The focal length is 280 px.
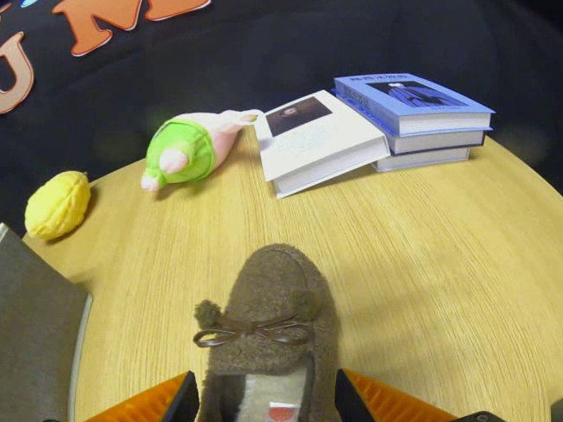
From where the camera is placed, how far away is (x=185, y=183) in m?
0.47

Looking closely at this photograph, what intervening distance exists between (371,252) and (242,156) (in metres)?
0.31

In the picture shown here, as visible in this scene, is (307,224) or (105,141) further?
(105,141)

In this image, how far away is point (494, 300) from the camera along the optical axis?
187 mm

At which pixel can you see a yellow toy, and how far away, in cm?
[58,204], 42.6 cm

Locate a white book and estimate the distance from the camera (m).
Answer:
(318,140), 0.369 m

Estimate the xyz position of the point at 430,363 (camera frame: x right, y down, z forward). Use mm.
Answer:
(119, 126, 164)

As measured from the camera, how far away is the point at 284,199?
1.196 ft

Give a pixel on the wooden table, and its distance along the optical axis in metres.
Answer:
[480,284], 0.204 metres

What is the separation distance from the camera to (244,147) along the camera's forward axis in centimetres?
51.4

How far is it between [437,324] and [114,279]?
38.4cm

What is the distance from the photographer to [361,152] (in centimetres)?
33.7

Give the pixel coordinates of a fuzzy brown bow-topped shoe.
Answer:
(268,345)

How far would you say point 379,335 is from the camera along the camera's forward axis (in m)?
0.19

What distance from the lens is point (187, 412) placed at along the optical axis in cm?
9.7

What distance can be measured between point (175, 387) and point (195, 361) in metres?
0.12

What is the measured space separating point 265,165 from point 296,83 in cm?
38.6

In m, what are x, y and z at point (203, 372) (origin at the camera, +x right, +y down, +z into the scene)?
(-0.067, 0.158, 0.198)

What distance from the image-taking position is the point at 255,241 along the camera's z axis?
0.31m

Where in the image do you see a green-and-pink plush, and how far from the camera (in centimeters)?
[188,149], 37.7 centimeters

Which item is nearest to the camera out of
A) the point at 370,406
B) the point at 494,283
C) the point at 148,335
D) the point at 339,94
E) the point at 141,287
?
the point at 370,406
